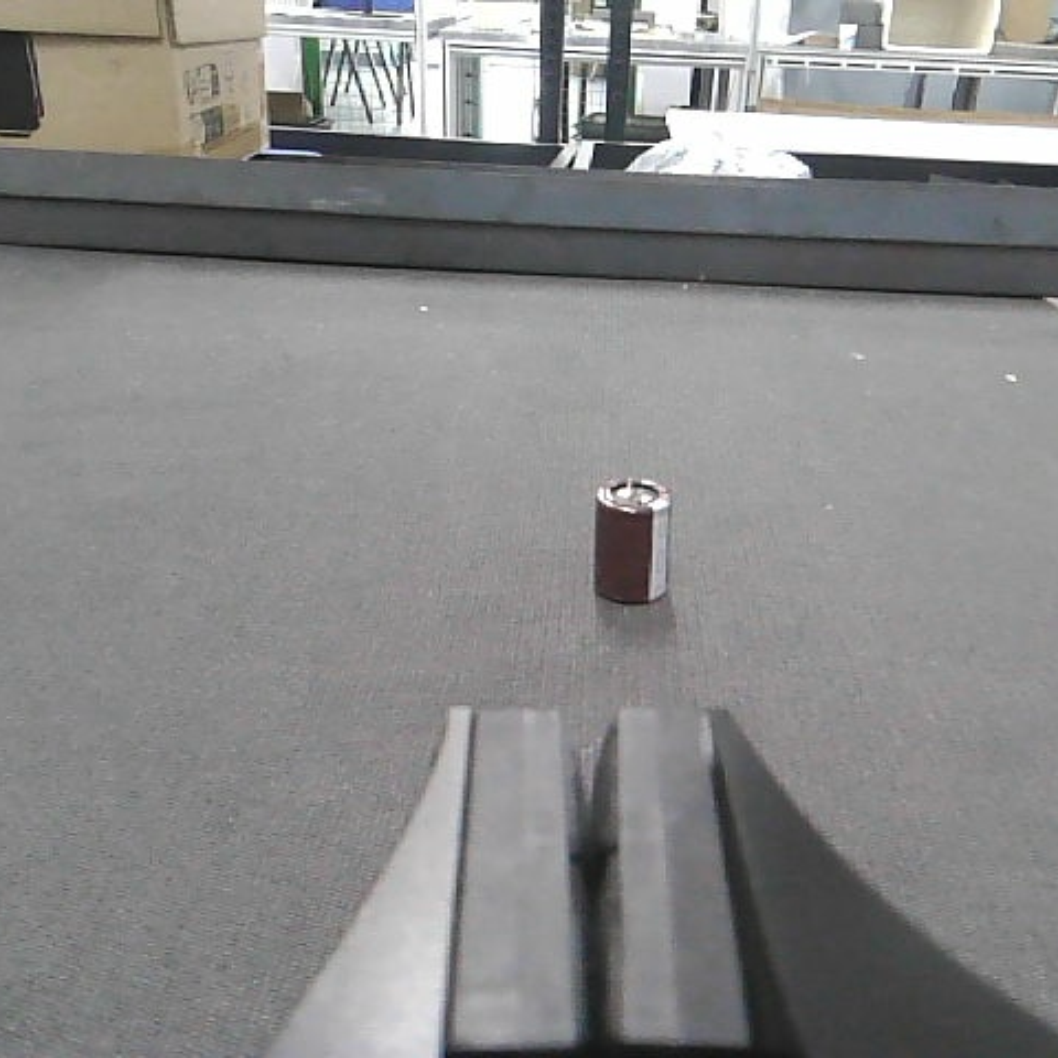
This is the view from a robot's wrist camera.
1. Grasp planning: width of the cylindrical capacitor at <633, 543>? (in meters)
0.029 m.
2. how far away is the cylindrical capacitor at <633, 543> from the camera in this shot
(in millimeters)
422 mm.
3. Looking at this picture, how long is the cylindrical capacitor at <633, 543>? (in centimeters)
4.9 cm.
